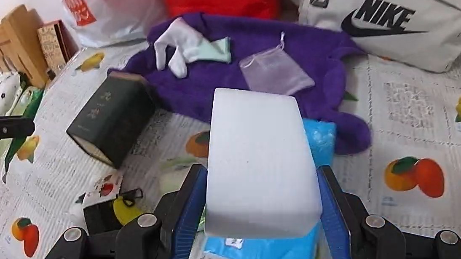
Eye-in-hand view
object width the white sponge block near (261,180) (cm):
5.0
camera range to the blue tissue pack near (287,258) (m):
0.175
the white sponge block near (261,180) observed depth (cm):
11.2
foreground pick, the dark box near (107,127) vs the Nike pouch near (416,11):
dark box
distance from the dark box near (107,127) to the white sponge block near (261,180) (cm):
25.6
